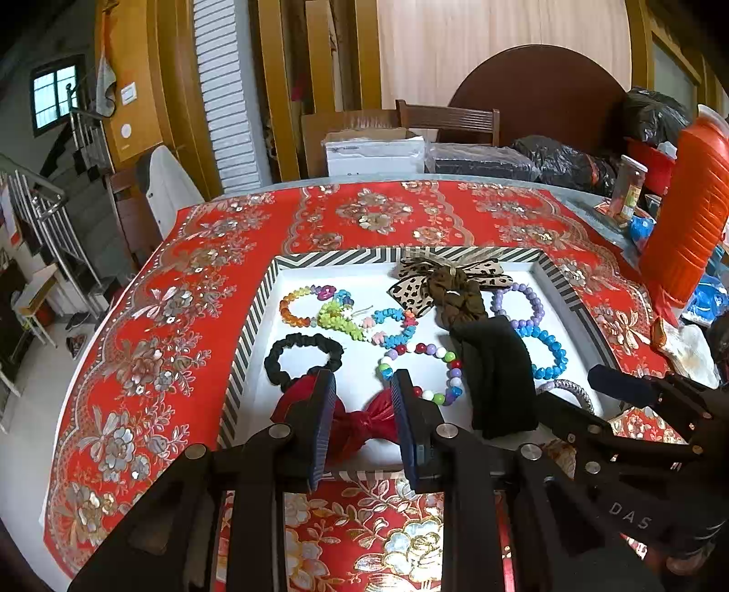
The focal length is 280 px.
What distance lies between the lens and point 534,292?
0.294 m

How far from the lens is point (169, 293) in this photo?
0.332 metres

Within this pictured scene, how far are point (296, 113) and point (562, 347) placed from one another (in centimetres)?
115.9

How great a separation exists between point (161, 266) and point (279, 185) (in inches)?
12.92

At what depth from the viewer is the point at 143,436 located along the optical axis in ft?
0.598

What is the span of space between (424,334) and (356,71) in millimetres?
1034

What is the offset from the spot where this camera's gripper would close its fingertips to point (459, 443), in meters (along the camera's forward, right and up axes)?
(-0.060, 0.027, -0.005)

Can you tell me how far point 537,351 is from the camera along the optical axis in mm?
235

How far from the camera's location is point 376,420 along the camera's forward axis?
0.185m

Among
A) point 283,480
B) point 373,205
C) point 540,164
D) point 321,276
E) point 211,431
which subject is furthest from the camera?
point 540,164

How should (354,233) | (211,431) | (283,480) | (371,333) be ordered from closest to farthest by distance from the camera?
(283,480) → (211,431) → (371,333) → (354,233)

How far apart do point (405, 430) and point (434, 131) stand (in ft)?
4.126

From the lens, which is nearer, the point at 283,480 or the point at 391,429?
the point at 283,480

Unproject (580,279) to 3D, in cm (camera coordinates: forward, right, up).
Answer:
(31.2, 30.7, 3.8)

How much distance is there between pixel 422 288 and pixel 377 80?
36.67 inches

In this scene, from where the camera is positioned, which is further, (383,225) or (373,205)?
(373,205)

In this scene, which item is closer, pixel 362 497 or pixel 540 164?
pixel 362 497

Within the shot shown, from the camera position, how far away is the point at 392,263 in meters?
0.314

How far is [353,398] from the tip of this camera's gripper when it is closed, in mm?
94

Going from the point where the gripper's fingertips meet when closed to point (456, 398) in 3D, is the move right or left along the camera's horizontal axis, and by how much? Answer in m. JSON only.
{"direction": "right", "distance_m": 0.074}

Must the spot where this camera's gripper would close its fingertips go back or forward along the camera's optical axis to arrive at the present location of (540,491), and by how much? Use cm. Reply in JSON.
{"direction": "back", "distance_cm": 8.4}

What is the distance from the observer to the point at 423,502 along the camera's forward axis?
15.4 cm

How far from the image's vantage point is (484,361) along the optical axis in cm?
21.1

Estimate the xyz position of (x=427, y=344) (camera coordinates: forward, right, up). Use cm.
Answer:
(25.2, 5.7, -3.5)

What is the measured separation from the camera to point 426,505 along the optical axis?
0.500 ft

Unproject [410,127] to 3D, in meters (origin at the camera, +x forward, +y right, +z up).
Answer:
(0.813, 0.155, 0.612)

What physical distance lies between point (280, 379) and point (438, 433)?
171mm
